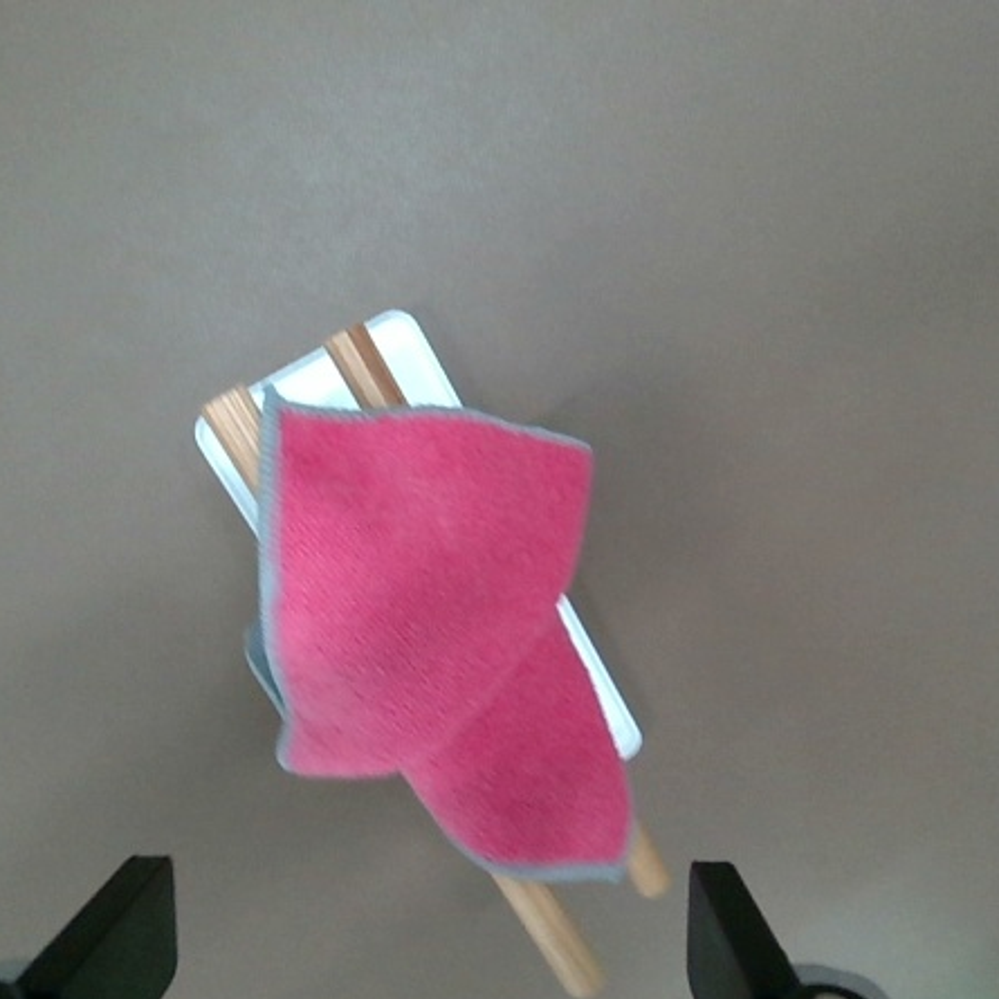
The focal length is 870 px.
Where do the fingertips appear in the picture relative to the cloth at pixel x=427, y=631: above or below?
below
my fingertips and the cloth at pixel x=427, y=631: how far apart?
about 104 millimeters
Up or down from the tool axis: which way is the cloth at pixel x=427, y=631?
up
